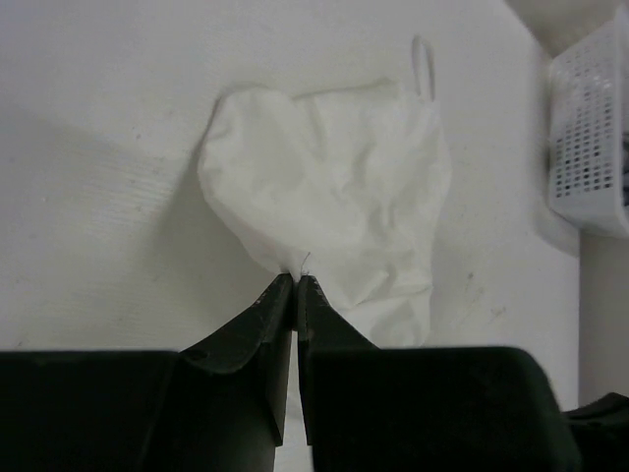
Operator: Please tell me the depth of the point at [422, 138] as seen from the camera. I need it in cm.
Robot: About 42.0 cm
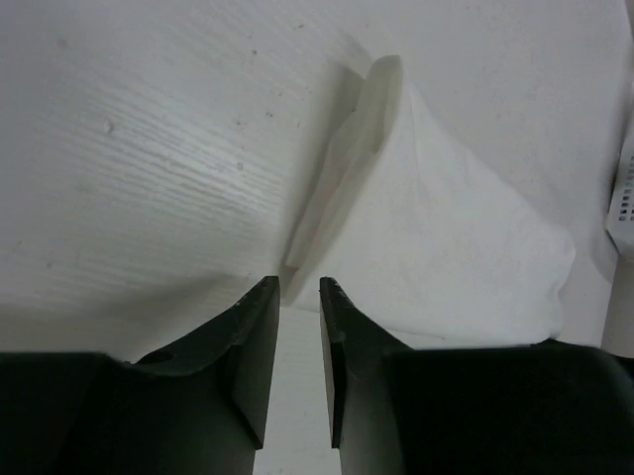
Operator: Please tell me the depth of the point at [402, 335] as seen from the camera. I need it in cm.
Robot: About 24.5 cm
